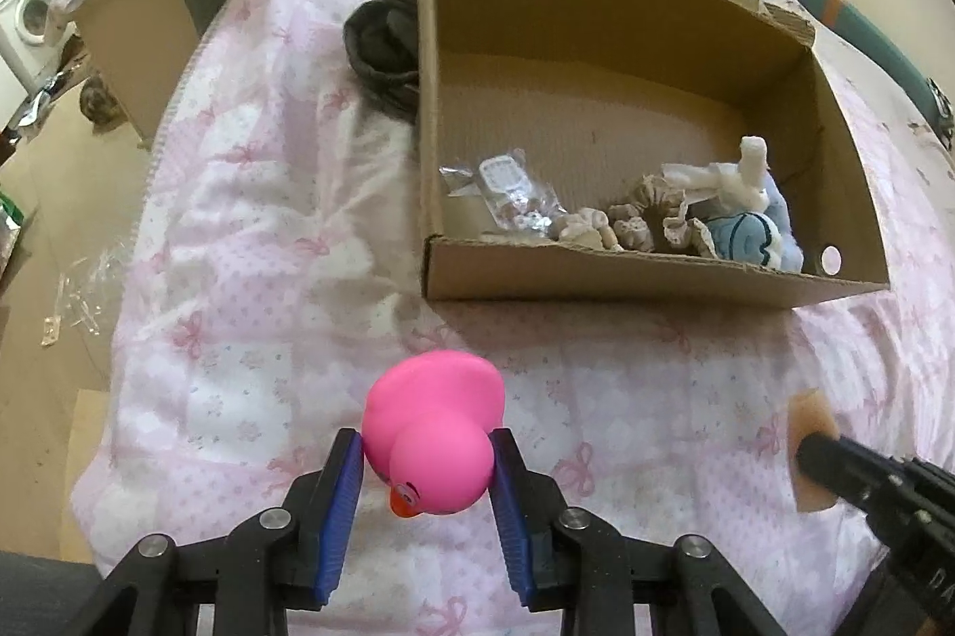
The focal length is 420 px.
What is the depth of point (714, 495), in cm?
16.8
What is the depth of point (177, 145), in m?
0.273
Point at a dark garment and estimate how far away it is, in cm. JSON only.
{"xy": [381, 46], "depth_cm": 25.4}
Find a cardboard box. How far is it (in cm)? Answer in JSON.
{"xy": [632, 276], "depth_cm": 14.8}
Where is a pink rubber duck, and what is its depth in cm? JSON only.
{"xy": [432, 439], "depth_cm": 10.4}
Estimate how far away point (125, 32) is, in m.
0.484
